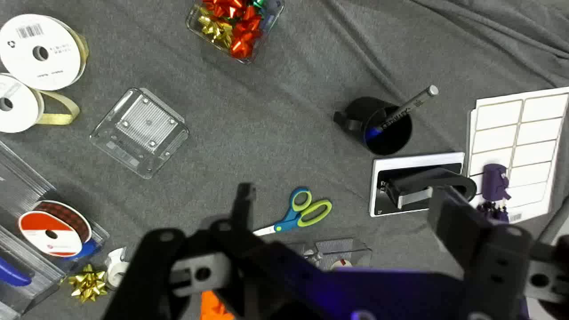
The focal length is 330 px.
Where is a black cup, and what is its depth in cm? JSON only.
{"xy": [368, 110], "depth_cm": 53.7}
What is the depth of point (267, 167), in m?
0.615
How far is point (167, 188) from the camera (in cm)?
58.9
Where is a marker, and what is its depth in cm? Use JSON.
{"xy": [429, 92], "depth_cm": 45.8}
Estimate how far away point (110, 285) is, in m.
0.636
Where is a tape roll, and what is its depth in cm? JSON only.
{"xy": [44, 50], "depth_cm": 45.7}
